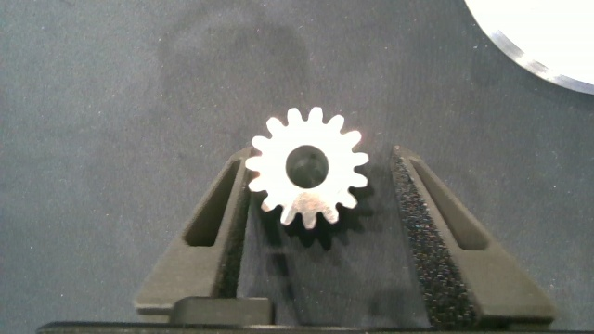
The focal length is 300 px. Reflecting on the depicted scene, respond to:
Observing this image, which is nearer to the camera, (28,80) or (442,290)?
(442,290)

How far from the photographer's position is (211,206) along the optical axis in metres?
0.089

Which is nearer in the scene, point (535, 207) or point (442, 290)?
point (442, 290)

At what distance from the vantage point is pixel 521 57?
0.423ft

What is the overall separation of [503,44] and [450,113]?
0.038 meters

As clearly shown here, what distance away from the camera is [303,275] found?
0.415 ft

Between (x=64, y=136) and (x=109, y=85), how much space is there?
0.100 feet

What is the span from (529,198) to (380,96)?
0.076 metres

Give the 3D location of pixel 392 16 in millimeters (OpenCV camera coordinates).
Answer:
(43, -68, 135)

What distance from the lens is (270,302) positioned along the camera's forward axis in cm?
6.3

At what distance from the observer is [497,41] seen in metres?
0.130

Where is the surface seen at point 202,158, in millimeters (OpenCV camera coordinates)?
(-41, -4, 132)

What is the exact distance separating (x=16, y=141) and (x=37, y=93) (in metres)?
0.024

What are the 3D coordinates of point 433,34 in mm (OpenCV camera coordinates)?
(61, -59, 133)

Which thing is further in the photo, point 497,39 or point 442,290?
point 497,39

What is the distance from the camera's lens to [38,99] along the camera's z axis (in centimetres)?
13.6

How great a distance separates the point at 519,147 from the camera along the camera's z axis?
0.129 m

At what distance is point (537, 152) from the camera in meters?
0.128

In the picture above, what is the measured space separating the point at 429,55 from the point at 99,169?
0.155m

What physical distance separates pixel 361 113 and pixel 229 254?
0.276 feet

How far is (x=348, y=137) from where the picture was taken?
0.335ft
